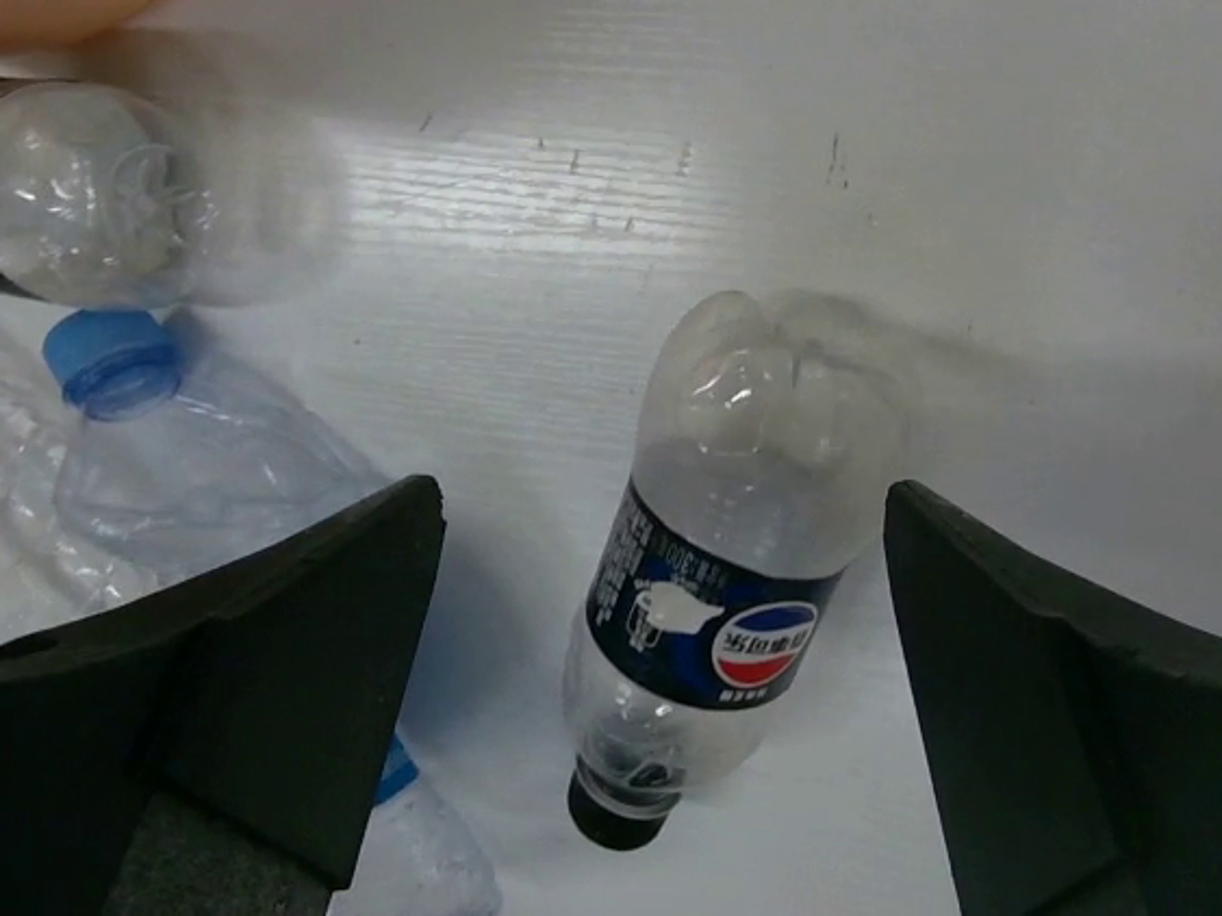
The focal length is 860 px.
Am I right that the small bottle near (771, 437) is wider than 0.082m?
Nope
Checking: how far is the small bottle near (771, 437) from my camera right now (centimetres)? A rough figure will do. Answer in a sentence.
The camera is separated from the small bottle near (771, 437) by 18cm.
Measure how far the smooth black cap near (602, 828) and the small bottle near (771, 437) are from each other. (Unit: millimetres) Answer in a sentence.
The segment joining the smooth black cap near (602, 828) and the small bottle near (771, 437) has a length of 128mm.
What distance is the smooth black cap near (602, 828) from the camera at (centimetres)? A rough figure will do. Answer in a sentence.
Along the camera's viewing axis, the smooth black cap near (602, 828) is 23cm out.
